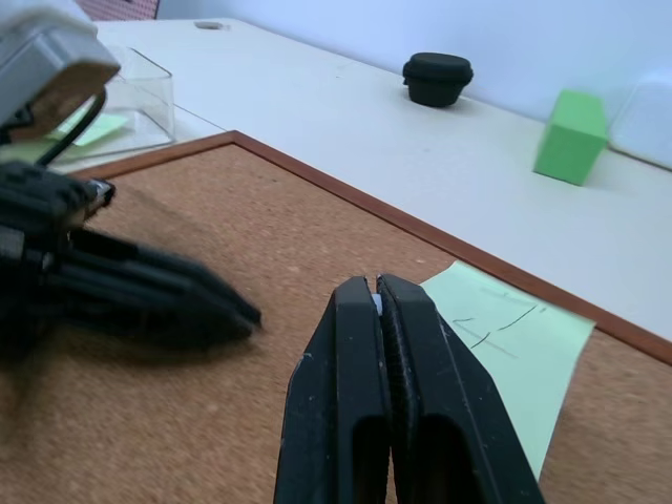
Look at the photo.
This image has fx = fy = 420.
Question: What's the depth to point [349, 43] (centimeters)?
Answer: Maybe 68 centimeters.

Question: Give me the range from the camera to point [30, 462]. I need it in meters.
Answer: I'd say 0.12 meters.

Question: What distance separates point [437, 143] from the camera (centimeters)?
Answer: Looks like 43 centimeters.

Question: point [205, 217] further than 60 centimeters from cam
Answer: no

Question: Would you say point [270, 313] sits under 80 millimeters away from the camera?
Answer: no

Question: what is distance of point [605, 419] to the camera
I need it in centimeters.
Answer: Looks like 17 centimeters.

